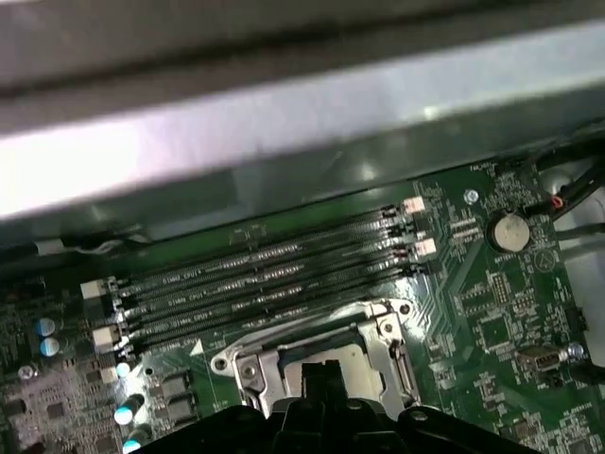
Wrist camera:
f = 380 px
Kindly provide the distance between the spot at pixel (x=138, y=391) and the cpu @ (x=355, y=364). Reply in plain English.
Roughly 0.101m.
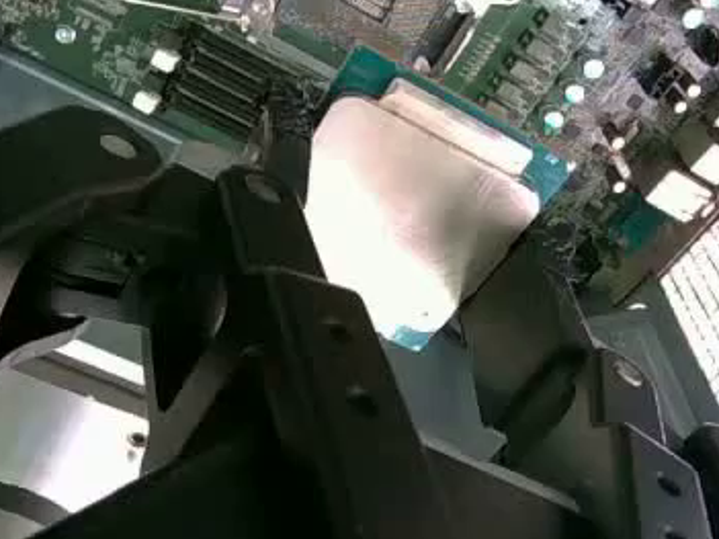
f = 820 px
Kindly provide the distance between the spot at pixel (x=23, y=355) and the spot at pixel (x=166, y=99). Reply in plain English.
Roughly 0.247m.
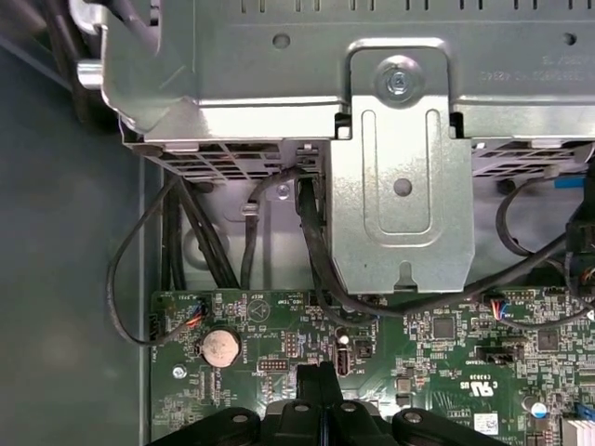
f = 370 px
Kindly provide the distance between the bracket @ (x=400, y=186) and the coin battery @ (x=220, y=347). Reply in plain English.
Roughly 0.131m.
